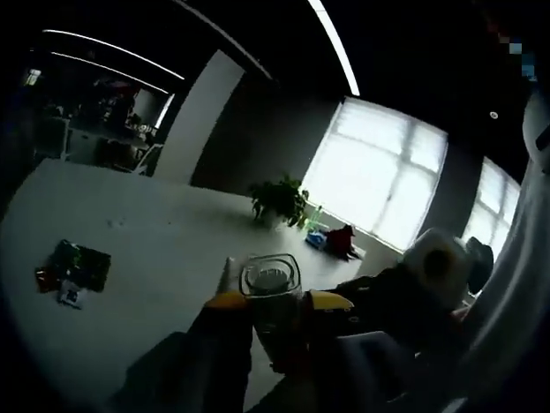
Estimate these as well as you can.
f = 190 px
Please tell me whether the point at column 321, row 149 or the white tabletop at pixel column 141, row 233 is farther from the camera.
The point at column 321, row 149 sits farther back.
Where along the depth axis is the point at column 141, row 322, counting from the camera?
That's 0.7 feet.
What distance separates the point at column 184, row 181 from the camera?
Somewhere near 9.5 feet.
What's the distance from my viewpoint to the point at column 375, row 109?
The camera is 7.4 feet from the point at column 375, row 109.
